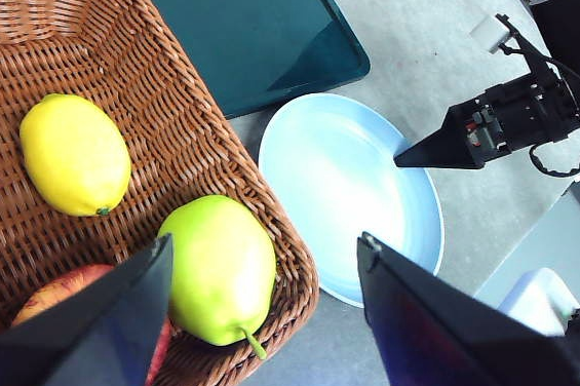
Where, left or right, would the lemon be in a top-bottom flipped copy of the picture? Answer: left
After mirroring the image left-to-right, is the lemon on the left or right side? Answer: right
